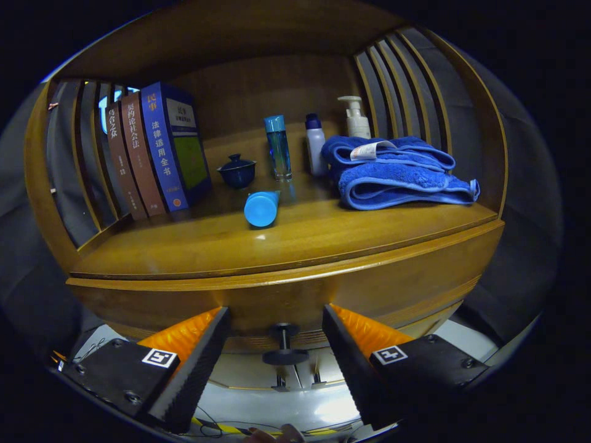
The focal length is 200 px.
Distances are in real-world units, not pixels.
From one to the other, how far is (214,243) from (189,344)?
110 mm

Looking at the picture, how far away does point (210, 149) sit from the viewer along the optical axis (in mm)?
414

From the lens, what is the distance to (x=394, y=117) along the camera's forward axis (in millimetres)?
337

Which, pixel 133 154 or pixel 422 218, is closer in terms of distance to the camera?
pixel 422 218

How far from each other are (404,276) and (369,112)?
43.7 cm

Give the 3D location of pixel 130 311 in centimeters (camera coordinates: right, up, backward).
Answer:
(-14.6, -9.2, -11.7)

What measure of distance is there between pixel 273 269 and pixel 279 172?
0.27 metres

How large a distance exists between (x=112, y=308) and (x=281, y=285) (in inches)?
6.89

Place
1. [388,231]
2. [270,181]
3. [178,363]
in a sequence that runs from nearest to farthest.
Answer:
[178,363], [388,231], [270,181]

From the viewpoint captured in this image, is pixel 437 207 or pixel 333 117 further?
pixel 333 117

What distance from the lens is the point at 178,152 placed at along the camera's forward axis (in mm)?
281

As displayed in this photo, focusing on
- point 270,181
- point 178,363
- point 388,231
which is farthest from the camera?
point 270,181

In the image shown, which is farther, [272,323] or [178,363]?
[272,323]

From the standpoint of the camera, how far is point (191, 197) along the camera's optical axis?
0.31 m

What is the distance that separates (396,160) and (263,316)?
20.4 cm

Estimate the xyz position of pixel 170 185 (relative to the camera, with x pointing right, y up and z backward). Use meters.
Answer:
(-0.199, 0.070, -0.278)

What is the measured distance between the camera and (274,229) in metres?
0.19

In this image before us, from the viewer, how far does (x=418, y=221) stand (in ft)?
0.54

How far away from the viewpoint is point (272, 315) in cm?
12.8

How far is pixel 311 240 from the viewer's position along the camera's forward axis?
160 millimetres

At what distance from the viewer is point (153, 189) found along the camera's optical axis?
0.891 ft

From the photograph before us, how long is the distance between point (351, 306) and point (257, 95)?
481mm

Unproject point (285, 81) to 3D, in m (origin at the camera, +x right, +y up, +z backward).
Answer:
(-0.011, 0.372, -0.357)
